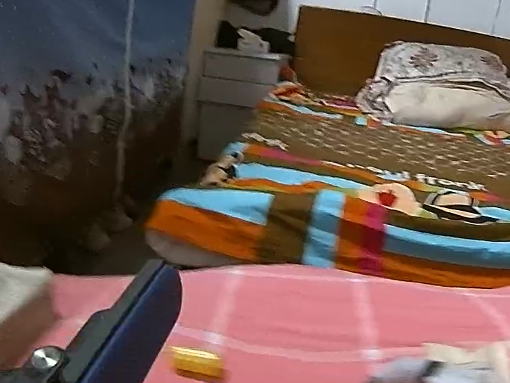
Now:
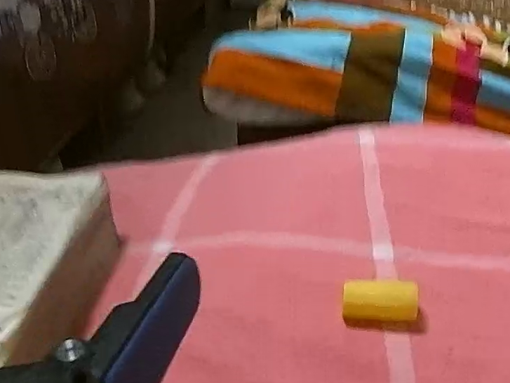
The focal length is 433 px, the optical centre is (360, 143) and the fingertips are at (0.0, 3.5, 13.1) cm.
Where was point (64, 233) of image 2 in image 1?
[21, 297]
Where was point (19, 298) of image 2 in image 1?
out of view
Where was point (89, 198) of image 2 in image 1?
[39, 283]
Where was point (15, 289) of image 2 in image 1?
out of view
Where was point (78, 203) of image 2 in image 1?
[31, 284]
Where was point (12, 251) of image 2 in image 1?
out of view
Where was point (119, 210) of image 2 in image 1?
[60, 299]
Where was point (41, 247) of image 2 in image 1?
[4, 302]
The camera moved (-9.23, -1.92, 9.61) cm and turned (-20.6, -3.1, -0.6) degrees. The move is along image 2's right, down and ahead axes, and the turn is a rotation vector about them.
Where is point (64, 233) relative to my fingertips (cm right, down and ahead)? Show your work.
Same point in image 1: (21, 297)
Lens distortion: too large to triangulate
Depth: about 14.9 cm
Right of the camera: about -12.6 cm
Down from the camera: about 3.8 cm
Offset = (right, down, depth) - fingertips = (-12.6, 3.8, 14.9) - (0.0, 3.5, 13.1) = (-12.6, 0.3, 1.8) cm
Is that point where the fingertips would close? no
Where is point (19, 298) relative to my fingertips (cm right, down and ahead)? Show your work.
Same point in image 1: out of view, so can't triangulate
Depth: about 11.3 cm
Right of the camera: about -12.4 cm
Down from the camera: about 5.6 cm
Offset = (right, down, depth) - fingertips = (-12.4, 5.6, 11.3) - (0.0, 3.5, 13.1) = (-12.4, 2.1, -1.8) cm
Is that point where the fingertips would close? no
